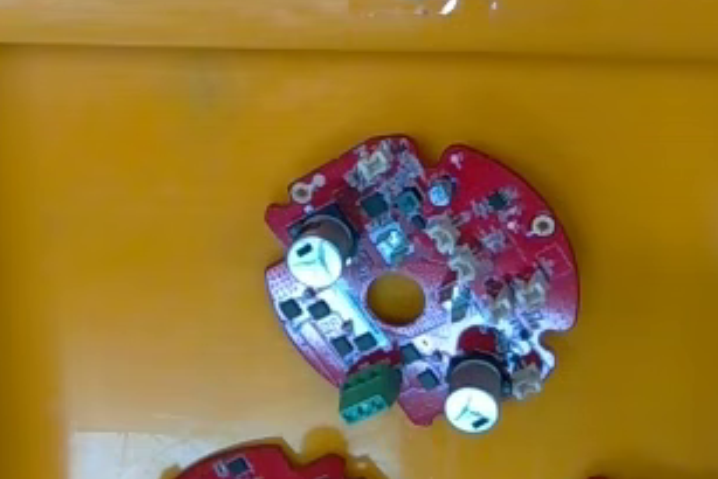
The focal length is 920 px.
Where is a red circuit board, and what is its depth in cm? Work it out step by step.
Position in the image: (487, 260)
Endpoints: (279, 315), (565, 236)
Apparent size = sqrt((565 - 279)**2 + (315 - 236)**2) = 297 px
Physical size ~ 8.9 cm
Distance from the camera = focal length * physical size / apparent size = 920 * 8.9 / 297 = 27.6 cm
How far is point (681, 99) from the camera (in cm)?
26.1
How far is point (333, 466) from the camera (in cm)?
29.3
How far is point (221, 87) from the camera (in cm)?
26.0
